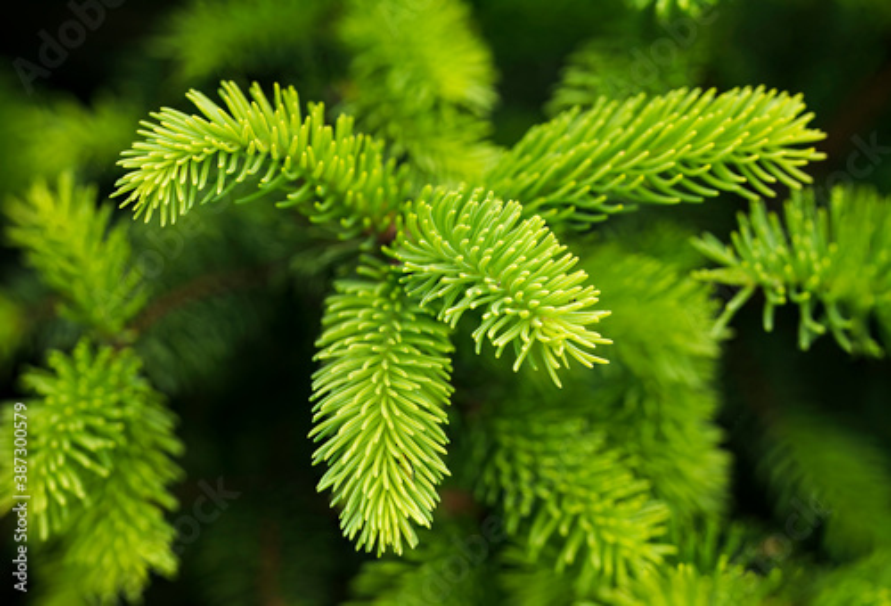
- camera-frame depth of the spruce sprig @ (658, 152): 232 millimetres.
